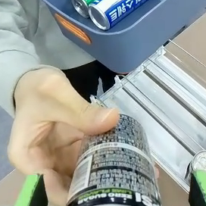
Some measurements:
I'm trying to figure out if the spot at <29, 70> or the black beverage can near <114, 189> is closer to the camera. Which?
The black beverage can near <114, 189> is closer.
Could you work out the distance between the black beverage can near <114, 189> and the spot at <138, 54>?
Straight line: 30.6 centimetres.
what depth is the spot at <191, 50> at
About 69.6 centimetres from the camera.
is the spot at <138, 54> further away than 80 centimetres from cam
no
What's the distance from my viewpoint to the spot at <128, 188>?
Maybe 12.0 centimetres.
